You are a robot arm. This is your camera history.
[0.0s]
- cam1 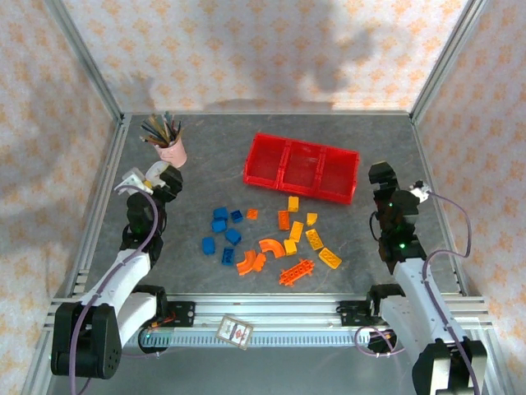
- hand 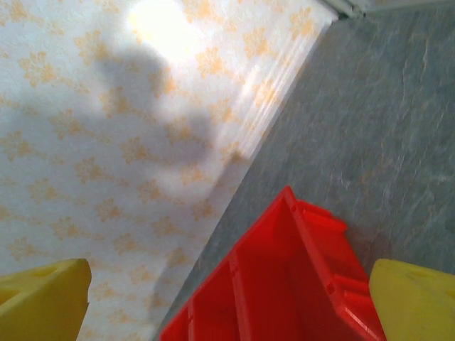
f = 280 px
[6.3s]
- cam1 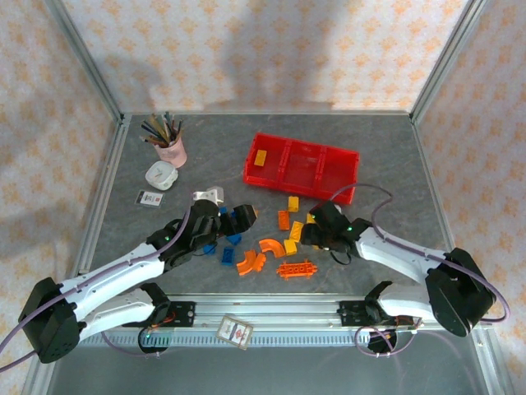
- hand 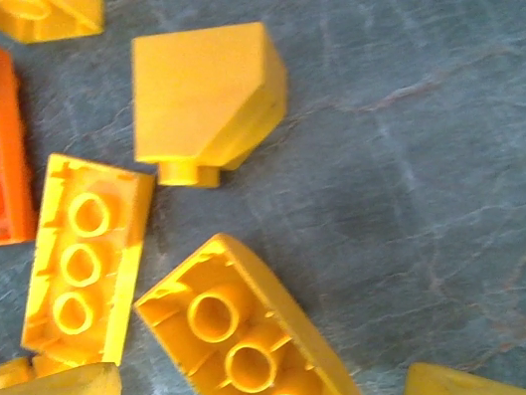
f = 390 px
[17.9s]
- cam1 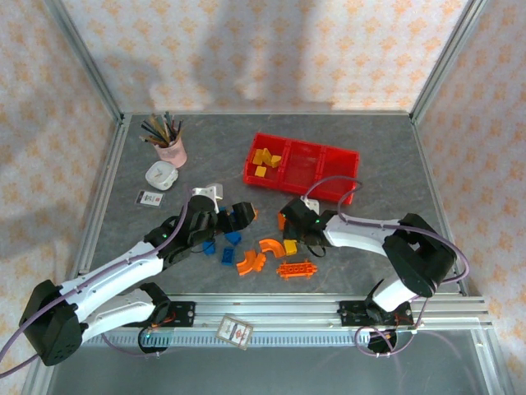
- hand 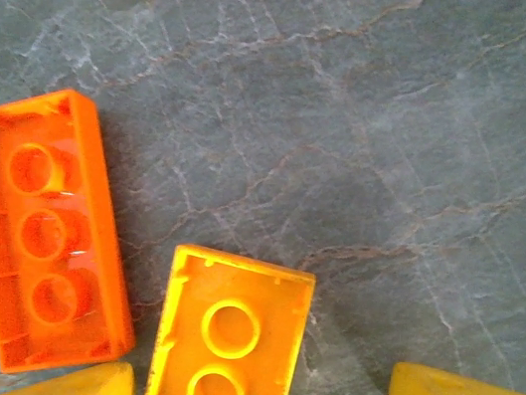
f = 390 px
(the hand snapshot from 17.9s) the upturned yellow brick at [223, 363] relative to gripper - left by 0.9 cm; up by 0.7 cm; back by 0.2 cm
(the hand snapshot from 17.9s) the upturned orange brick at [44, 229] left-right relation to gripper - left
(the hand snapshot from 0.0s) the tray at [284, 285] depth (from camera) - 34.9 cm
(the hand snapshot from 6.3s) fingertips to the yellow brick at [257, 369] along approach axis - 0.8 cm
